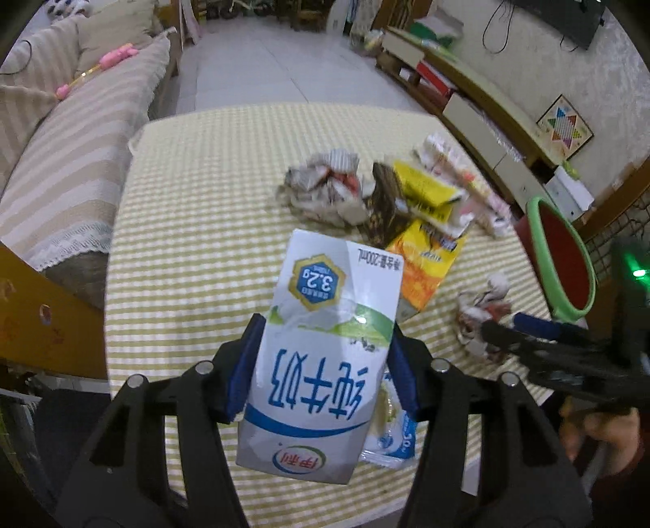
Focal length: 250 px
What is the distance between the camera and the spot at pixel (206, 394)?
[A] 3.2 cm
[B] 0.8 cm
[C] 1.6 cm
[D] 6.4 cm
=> D
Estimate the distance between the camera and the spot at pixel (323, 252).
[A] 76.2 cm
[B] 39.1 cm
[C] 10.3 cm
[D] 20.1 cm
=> C
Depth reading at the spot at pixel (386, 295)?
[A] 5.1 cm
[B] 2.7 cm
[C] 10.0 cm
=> C
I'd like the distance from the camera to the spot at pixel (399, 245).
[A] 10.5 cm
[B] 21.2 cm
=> B
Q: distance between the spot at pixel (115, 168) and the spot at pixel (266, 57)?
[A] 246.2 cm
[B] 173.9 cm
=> B
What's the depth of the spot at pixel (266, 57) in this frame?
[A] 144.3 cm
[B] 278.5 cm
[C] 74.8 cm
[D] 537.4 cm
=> A
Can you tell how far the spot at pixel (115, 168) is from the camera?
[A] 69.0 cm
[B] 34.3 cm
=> B
